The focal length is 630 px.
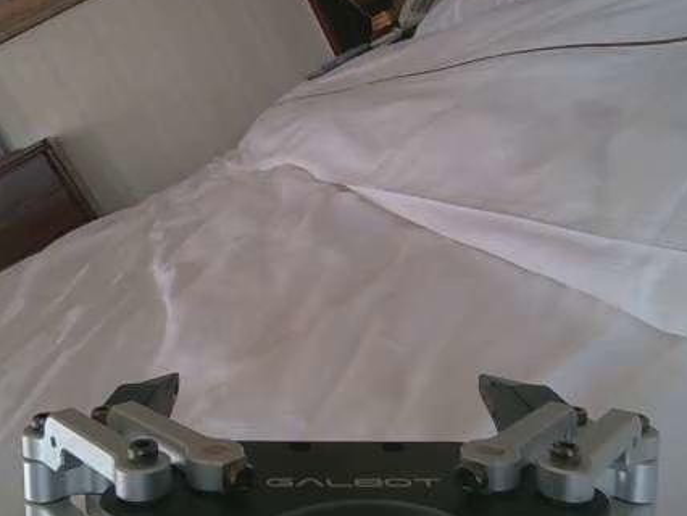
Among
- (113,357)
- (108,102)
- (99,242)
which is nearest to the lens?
(113,357)

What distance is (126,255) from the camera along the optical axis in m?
0.996

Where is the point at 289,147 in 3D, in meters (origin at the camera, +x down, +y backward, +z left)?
(-0.161, -0.916, 0.080)

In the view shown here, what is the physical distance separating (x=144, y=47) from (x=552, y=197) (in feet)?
10.600

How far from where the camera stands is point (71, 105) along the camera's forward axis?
10.288 feet

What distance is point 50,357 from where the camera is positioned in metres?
0.651

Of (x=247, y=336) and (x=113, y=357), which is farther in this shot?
(x=113, y=357)

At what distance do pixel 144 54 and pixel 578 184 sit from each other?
323.6 centimetres

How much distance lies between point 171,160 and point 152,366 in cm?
299.9

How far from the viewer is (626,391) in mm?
264

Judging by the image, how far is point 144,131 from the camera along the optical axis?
10.772ft

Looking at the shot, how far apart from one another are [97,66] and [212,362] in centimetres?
309.0

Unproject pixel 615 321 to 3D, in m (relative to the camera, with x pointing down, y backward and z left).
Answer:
(0.030, -0.303, -0.126)

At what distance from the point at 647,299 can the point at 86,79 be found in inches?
131.13

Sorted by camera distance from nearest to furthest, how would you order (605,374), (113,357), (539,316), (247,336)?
(605,374)
(539,316)
(247,336)
(113,357)

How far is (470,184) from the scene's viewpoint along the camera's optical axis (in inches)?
18.14

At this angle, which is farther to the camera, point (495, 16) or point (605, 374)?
point (495, 16)

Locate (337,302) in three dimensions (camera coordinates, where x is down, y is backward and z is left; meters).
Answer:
(0.032, -0.458, 0.005)

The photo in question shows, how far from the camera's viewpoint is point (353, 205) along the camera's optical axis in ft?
2.092

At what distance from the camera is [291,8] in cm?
340.7

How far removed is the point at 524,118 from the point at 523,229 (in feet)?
0.451

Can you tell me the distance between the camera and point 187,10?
10.594 feet
